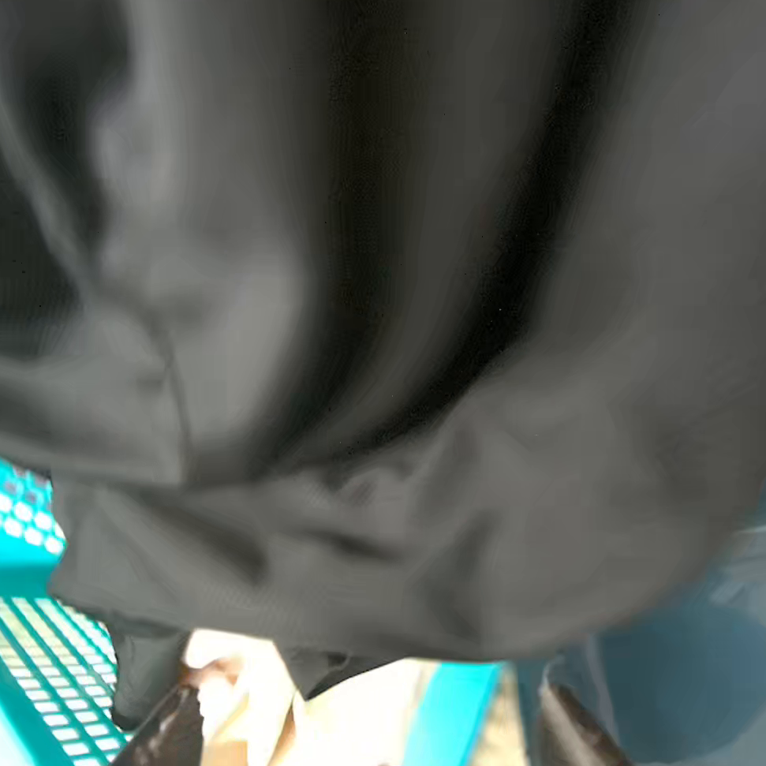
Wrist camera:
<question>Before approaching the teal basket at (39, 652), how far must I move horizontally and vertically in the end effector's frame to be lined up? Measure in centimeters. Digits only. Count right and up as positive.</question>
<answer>-17.8, -14.2</answer>
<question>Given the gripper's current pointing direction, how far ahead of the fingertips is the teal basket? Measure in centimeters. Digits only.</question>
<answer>13.8</answer>
